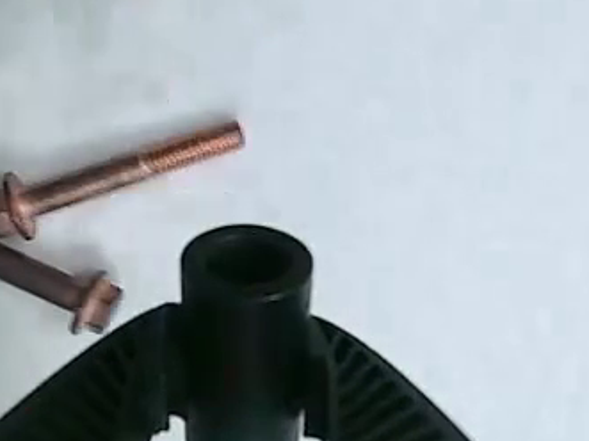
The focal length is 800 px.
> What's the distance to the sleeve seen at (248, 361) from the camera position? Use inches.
roughly 4.8 in
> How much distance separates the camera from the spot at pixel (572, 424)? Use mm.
roughly 251 mm
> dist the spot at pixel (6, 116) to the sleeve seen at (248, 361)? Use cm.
roughly 13.9 cm
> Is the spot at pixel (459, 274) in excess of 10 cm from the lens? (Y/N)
Y
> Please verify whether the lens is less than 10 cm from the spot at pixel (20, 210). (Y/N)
N
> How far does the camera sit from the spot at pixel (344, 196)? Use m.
roughly 0.234 m
